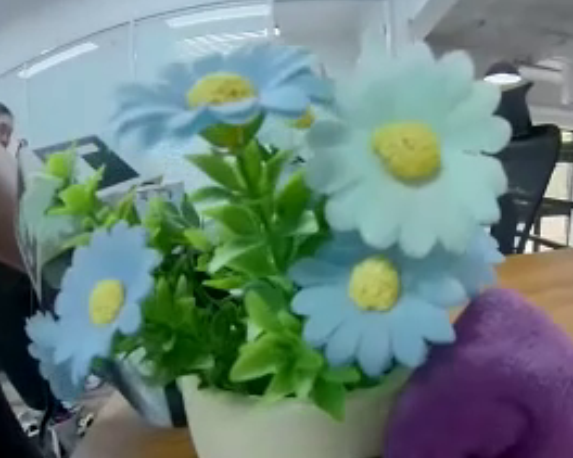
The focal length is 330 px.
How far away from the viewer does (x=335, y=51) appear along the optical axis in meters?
2.893

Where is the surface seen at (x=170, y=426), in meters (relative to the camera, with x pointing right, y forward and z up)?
(-0.095, 0.225, -0.137)

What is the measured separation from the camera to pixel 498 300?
8.6 cm

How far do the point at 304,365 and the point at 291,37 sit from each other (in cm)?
318.5

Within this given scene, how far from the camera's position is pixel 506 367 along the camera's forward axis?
0.072m

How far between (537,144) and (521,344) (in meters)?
0.972

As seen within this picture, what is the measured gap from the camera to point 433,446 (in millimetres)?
74

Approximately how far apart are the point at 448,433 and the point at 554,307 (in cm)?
27.6

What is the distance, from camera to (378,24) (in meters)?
2.681

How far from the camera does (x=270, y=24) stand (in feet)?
8.734

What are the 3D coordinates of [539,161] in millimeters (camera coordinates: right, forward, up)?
(684, 749, 229)

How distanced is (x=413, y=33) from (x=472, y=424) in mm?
3369

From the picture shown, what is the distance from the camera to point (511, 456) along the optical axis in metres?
0.064

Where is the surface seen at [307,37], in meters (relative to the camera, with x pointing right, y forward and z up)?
(0.085, 2.830, 1.652)

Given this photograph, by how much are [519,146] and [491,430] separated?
41.03 inches

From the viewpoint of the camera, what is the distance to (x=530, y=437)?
0.062 m

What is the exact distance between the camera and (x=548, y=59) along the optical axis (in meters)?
3.790
